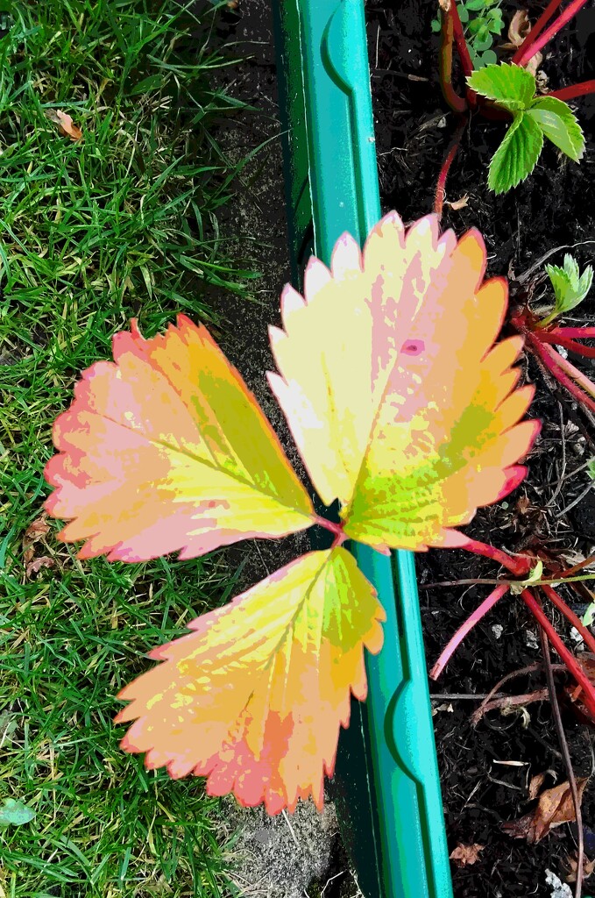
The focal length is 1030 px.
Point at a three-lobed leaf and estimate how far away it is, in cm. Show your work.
Pixel: (230, 478)
Opposite edges: (145, 760), (437, 222)
Size in the image = sqrt((437 - 145)^2 + (760 - 222)^2) = 612 px
True size ≈ 14.9 cm
Depth = focal length * true size / size in the image = 1030 * 14.9 / 612 = 25.1 cm
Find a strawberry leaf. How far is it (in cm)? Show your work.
Pixel: (404, 385)
Opposite edges: (385, 218), (422, 547)
Size in the image = sqrt((422 - 385)^2 + (547 - 218)^2) = 331 px
True size ≈ 8.0 cm
Depth = focal length * true size / size in the image = 1030 * 8.0 / 331 = 24.9 cm
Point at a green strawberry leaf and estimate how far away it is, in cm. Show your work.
Pixel: (515, 154)
Opposite edges: (496, 192), (532, 119)
Size in the image = sqrt((532 - 496)^2 + (192 - 119)^2) = 81 px
True size ≈ 2.3 cm
Depth = focal length * true size / size in the image = 1030 * 2.3 / 81 = 29.2 cm
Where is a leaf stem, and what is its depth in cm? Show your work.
Pixel: (448, 166)
Opposite edges: (436, 214), (463, 116)
Size in the image = sqrt((463 - 436)^2 + (214 - 116)^2) = 102 px
True size ≈ 3.3 cm
Depth = focal length * true size / size in the image = 1030 * 3.3 / 102 = 33.3 cm
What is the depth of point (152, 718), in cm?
25.1
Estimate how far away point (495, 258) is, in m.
0.34
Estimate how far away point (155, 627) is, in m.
0.38
